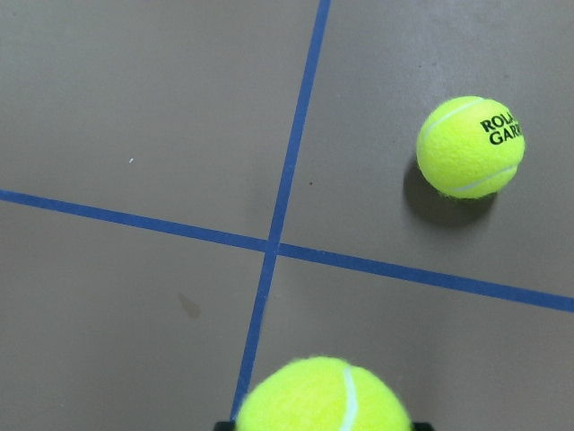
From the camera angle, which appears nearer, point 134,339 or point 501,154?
point 501,154

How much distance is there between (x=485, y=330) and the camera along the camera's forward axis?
30.0 centimetres

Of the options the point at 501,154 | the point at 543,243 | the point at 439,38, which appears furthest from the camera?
the point at 439,38

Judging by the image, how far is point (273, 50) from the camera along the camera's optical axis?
14.50 inches

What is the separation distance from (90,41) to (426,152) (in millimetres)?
341

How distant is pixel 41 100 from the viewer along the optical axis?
16.07 inches

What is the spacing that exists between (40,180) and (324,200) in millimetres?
271

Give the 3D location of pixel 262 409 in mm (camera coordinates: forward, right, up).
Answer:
(141, -8, -67)

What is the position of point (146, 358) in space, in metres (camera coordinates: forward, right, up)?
(0.345, -0.117, -0.121)

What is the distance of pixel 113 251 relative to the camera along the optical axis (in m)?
0.367

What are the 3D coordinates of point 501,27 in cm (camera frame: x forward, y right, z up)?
(33.3, 17.3, 15.1)

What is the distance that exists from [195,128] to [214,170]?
0.043 metres

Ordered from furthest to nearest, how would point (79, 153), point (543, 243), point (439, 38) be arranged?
1. point (79, 153)
2. point (439, 38)
3. point (543, 243)

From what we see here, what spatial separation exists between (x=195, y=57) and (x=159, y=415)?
1.026 ft

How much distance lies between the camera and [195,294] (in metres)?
0.346

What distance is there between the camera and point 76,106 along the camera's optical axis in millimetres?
399

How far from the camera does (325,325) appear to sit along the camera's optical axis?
0.322 metres

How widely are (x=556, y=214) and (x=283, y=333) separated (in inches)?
8.77

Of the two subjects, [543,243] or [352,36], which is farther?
[352,36]

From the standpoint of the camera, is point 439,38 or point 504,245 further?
point 439,38

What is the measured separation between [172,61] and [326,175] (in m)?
0.184

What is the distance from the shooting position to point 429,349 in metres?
0.305

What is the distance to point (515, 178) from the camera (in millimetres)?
313
